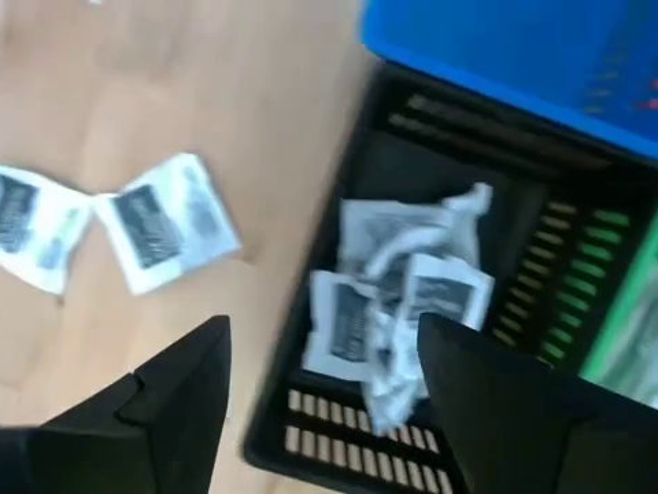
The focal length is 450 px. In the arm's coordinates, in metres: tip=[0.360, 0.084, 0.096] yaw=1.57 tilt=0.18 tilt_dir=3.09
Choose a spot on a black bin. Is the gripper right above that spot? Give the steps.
Black bin: pixel (442, 206)
Going straight down, the gripper lands at: (308, 279)
Gap right in the image ≈ 0.063 m
Gap up in the image ≈ 0.023 m
Image right, in the arm's axes = (cos(yaw), sin(yaw)) = (cos(1.57), sin(1.57)) = (0.001, 1.000)
Image up, in the arm's axes = (-sin(yaw), cos(yaw)) = (-1.000, 0.001)
Move = gap right * image right + gap up * image up = 0.063 * (0.001, 1.000) + 0.023 * (-1.000, 0.001) = (-0.023, 0.063) m
Target = tip + move = (0.360, 0.084) + (-0.023, 0.063) = (0.337, 0.147) m
Length of the move = sqrt((-0.023)^2 + 0.063^2) = 0.067 m
Lined up (within 0.02 m)? 0.067 >= 0.02, so no
